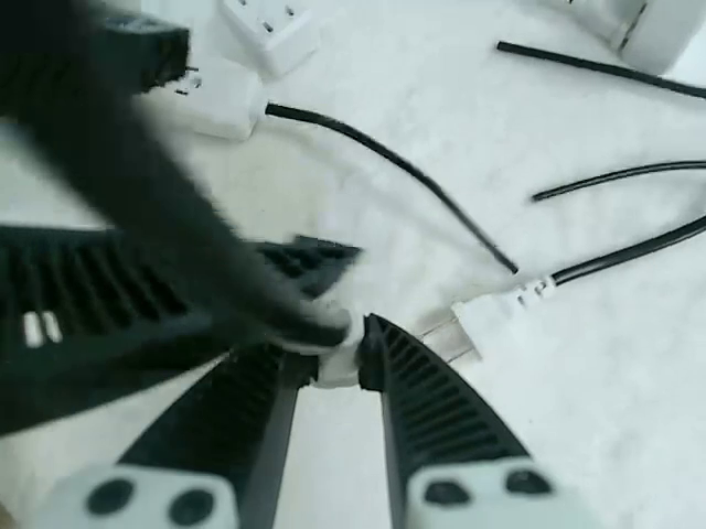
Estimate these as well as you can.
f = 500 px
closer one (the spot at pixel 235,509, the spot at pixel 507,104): The spot at pixel 235,509
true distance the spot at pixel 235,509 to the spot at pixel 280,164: 18.4 centimetres
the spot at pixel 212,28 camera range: 27.3 centimetres
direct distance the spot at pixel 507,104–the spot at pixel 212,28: 16.3 centimetres
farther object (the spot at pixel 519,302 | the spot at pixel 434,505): The spot at pixel 519,302
